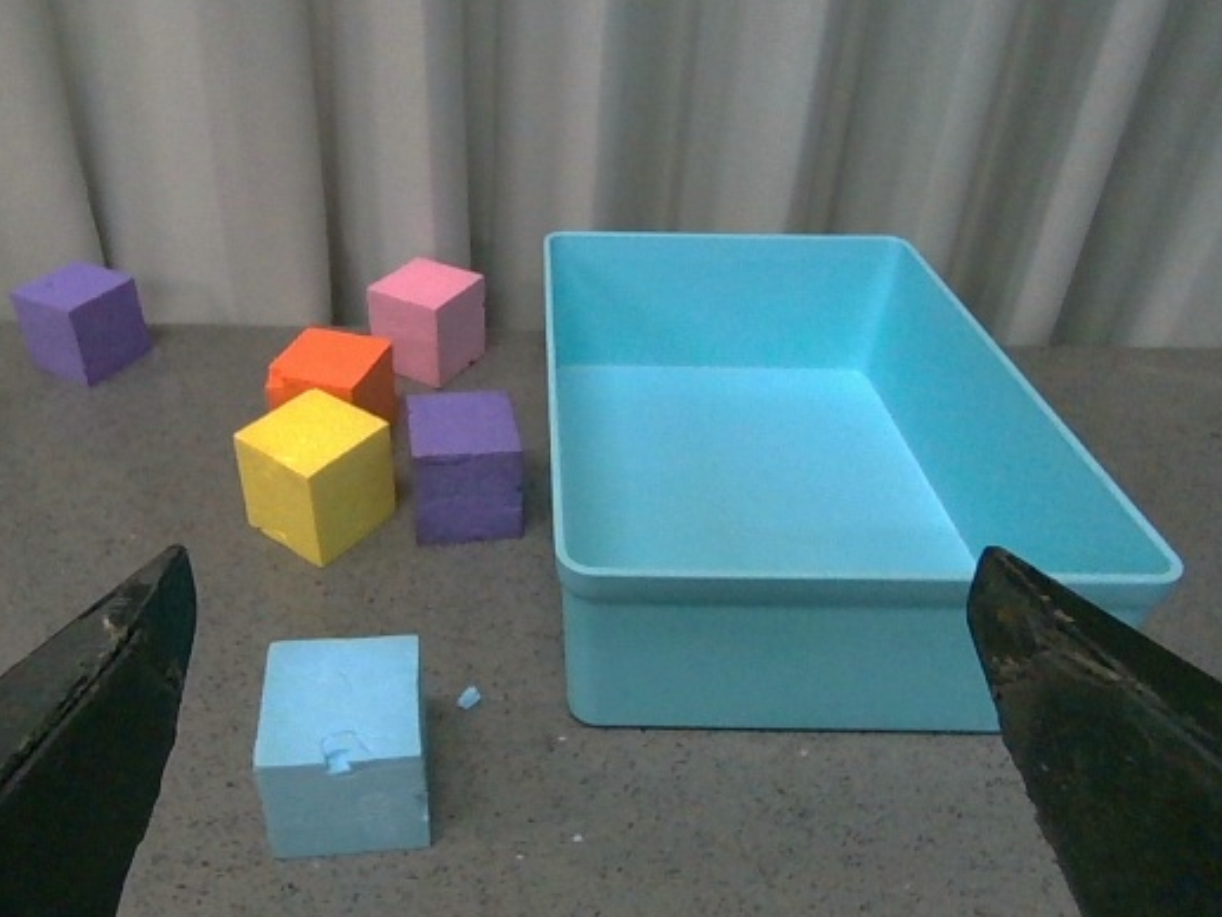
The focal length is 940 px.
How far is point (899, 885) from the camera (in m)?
0.351
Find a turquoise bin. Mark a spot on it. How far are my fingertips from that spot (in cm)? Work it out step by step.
Where the fingertips would meet: at (559, 572), depth ≈ 10.0 cm
Turquoise bin: at (797, 443), depth ≈ 59.6 cm
Forward = object depth - fingertip depth = 59.6 - 10.0 = 49.6 cm
Right of the fingertips ≈ 19.0 cm
Down from the fingertips ≈ 2.9 cm
Total distance = sqrt(forward^2 + right^2 + down^2) = sqrt(49.6^2 + 19.0^2 + 2.9^2) = 53.2 cm
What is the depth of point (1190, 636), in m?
0.460
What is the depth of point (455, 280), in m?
0.674
